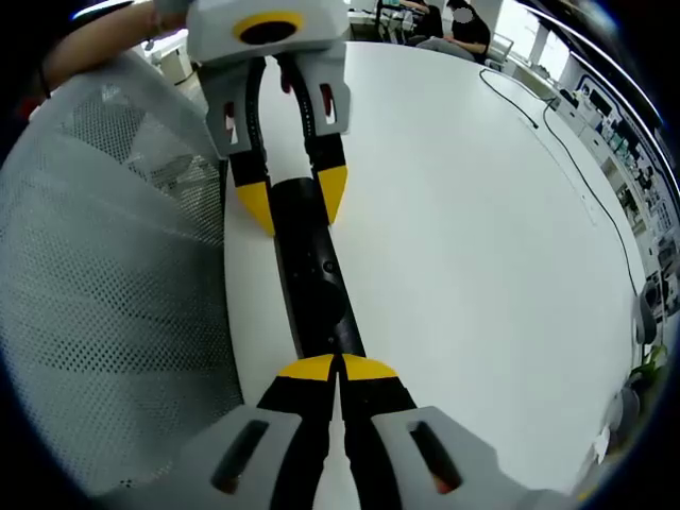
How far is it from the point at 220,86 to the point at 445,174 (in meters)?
0.212

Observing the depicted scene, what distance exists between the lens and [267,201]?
140mm

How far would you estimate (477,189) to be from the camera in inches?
7.70

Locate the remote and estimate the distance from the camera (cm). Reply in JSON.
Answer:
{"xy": [313, 276], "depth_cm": 14.2}

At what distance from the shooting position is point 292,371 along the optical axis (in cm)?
8.3

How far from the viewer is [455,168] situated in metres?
0.207

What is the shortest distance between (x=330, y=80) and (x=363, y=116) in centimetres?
15.8

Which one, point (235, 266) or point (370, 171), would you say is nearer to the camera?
point (235, 266)

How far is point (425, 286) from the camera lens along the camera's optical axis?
0.154 metres

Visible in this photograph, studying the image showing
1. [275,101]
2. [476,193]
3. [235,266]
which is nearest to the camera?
[235,266]

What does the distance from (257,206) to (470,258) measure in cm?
16.9

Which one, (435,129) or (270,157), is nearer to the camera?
(270,157)

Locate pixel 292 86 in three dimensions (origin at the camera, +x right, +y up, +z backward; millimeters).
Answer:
(-28, 104, -108)

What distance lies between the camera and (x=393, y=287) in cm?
15.5

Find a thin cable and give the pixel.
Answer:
[571,157]

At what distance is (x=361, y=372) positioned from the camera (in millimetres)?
84

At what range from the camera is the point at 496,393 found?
0.116m

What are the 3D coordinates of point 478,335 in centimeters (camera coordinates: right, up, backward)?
(10.7, -6.2, -13.8)

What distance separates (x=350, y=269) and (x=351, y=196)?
0.218ft
